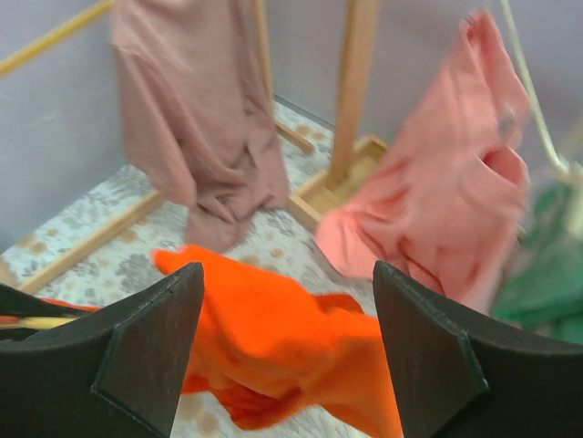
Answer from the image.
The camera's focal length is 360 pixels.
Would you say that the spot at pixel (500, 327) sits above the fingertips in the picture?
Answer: no
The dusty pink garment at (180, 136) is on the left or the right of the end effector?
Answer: left
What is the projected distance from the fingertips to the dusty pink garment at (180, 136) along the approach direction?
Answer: approx. 33.8 centimetres
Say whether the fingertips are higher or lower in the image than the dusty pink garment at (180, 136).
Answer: lower
